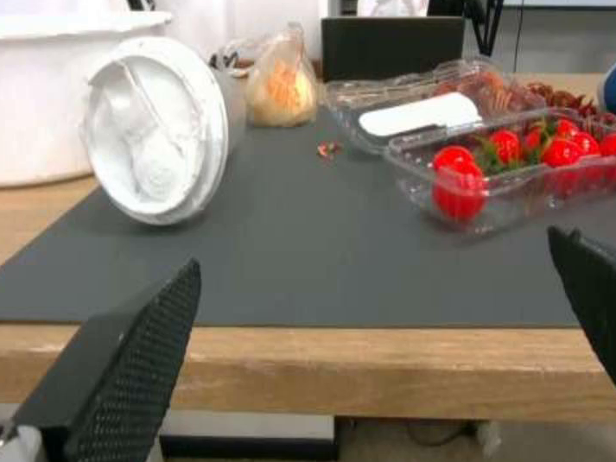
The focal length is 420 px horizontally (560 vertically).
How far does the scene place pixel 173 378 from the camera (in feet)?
0.342

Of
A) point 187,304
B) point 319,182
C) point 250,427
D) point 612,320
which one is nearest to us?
point 612,320

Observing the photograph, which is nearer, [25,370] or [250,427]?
[25,370]

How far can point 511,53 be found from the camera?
2556 millimetres

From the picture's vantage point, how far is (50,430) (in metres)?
0.068

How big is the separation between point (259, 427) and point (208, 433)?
0.142m

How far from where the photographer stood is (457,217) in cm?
25.6

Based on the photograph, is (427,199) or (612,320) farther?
(427,199)

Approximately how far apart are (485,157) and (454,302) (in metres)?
0.152

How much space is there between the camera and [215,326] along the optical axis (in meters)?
0.204

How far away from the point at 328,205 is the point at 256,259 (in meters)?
0.076

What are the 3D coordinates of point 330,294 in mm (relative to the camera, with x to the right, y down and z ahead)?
(12, 25, 217)

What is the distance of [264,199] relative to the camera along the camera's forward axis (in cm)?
31.7

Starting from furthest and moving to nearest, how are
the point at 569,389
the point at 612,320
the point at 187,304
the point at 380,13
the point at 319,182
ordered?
the point at 380,13 → the point at 319,182 → the point at 569,389 → the point at 187,304 → the point at 612,320

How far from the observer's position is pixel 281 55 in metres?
0.445

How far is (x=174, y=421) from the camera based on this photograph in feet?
3.794

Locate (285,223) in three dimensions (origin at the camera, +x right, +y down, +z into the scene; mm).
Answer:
(-15, -4, 286)

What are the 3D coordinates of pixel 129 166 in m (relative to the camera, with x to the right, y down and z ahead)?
(-0.110, -0.030, 0.266)

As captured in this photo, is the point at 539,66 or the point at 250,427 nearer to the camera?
the point at 250,427

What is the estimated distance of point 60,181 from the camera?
36.8 centimetres

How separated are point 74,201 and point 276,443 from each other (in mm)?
910

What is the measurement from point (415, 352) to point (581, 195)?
0.608 ft

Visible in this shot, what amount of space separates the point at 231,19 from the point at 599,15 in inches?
104.02
